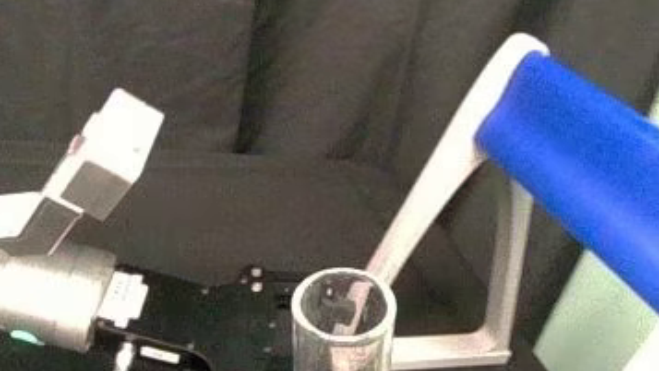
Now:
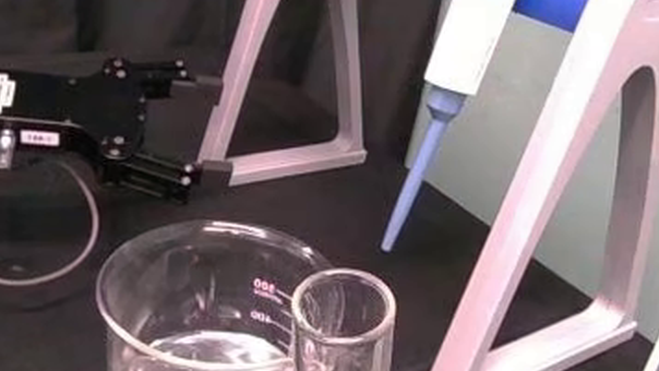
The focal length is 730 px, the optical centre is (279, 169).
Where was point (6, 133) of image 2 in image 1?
[127, 347]
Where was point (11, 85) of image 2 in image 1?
[144, 290]
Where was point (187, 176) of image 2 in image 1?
out of view
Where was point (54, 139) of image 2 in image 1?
[174, 358]
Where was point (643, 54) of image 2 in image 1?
out of view
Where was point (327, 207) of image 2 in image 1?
out of view
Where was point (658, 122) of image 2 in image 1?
out of view
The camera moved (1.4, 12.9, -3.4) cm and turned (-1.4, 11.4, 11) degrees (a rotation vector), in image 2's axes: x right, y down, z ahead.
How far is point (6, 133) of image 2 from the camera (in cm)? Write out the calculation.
In image 1: (127, 347)
Lens distortion: small
Without the rotation = (127, 347) rotated by (1.4, -11.4, -11) degrees = (7, 380)
Parallax in y = 380 − 133 = 247 px
Pixels from centre = 380 − 169 = 211 px
Depth = (focal length × move down − pixels from centre × move ahead) / parallax = (730 × 12.9 − 211 × (-3.4)) / 247 = (9417 − (-717.4)) / 247 = 10134.4 / 247 = 41.0 cm
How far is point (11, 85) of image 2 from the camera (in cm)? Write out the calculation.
In image 1: (144, 290)
Lens distortion: small
Without the rotation = (144, 290) rotated by (1.4, -11.4, -11) degrees = (14, 317)
Parallax in y = 317 − 85 = 232 px
Pixels from centre = 317 − 169 = 148 px
Depth = (focal length × move down − pixels from centre × move ahead) / parallax = (730 × 12.9 − 148 × (-3.4)) / 232 = (9417 − (-503.2)) / 232 = 9920.2 / 232 = 42.8 cm
